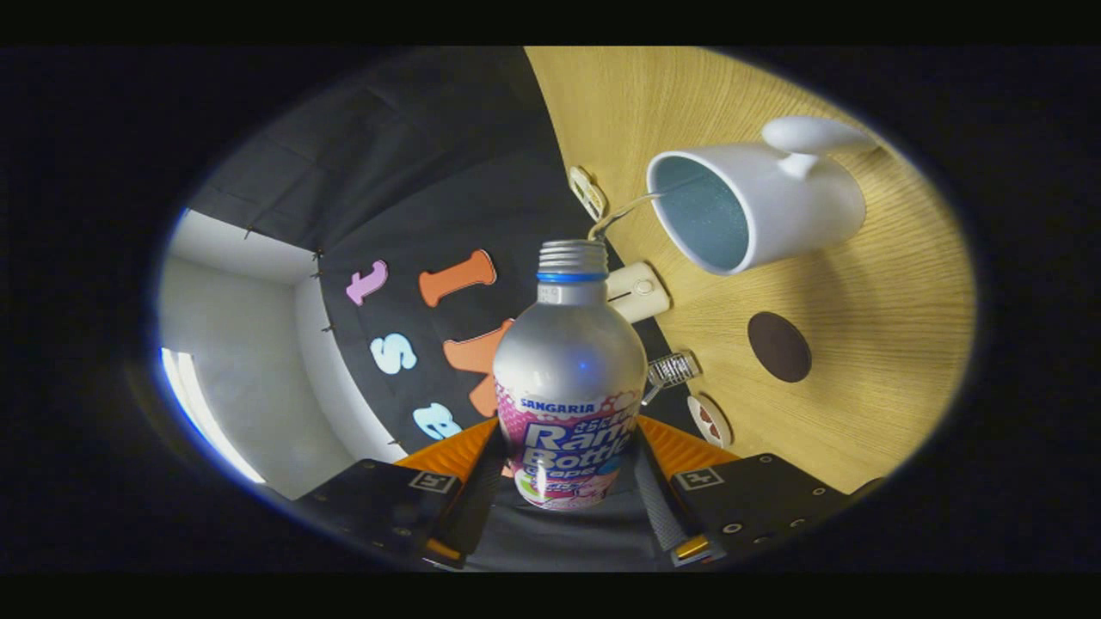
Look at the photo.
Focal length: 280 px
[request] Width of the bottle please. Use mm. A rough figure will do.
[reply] 59 mm
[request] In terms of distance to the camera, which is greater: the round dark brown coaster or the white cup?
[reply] the round dark brown coaster
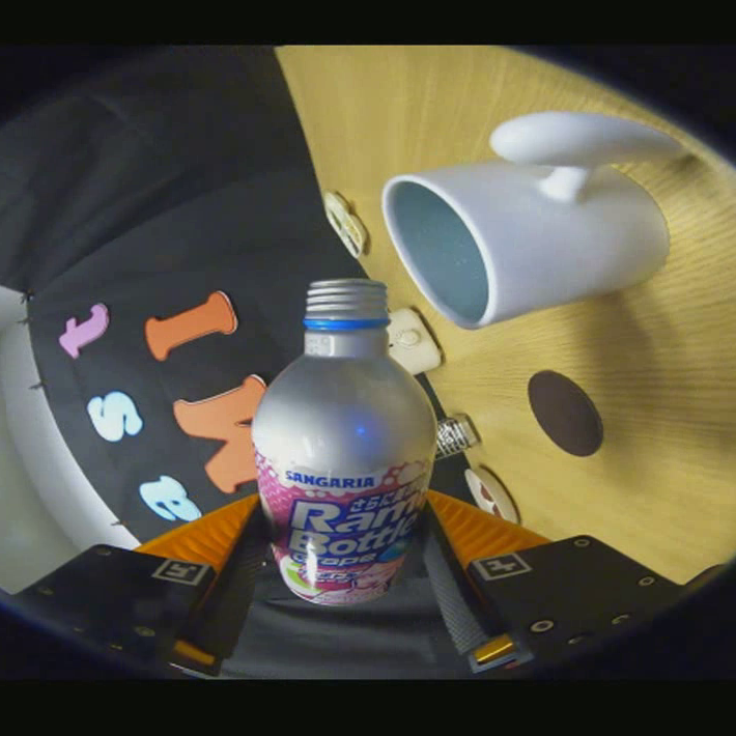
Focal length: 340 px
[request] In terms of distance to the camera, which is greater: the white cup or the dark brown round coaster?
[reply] the dark brown round coaster
